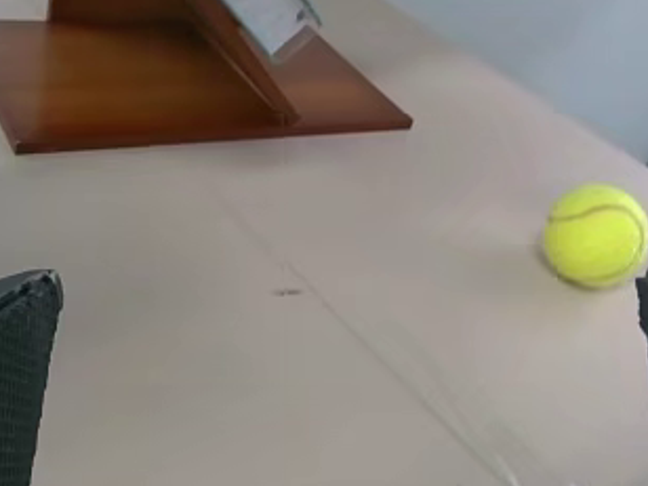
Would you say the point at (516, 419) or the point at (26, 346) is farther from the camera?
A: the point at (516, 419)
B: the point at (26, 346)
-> A
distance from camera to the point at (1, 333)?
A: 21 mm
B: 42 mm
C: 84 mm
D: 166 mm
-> C
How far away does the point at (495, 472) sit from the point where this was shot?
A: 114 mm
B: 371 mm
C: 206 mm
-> B
